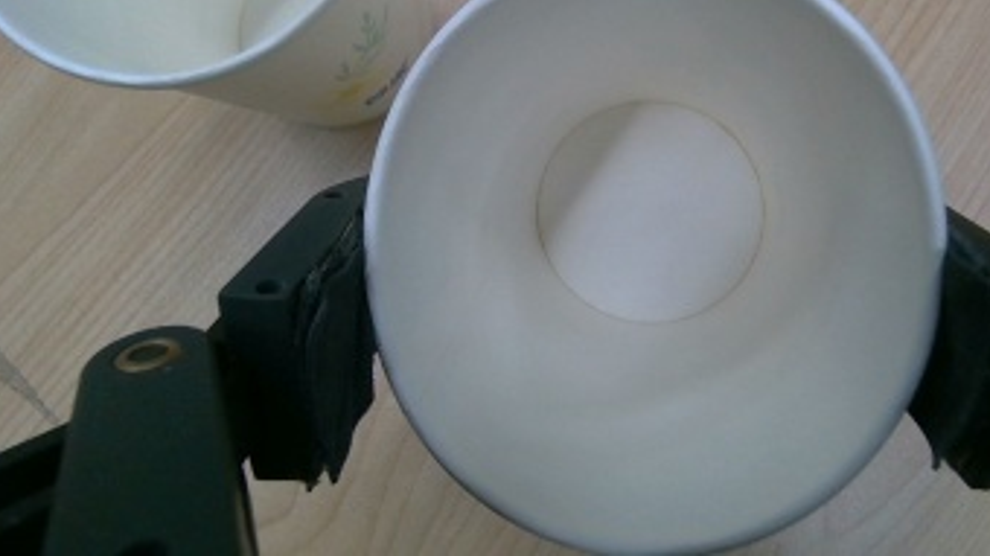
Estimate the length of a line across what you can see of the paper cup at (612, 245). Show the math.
Physical size ≈ 7.1 cm
Opposite edges: (368, 245), (941, 245)
Apparent size = 941 − 368 = 573 px
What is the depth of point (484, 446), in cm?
8.2
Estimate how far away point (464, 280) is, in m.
0.10
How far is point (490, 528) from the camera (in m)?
0.16
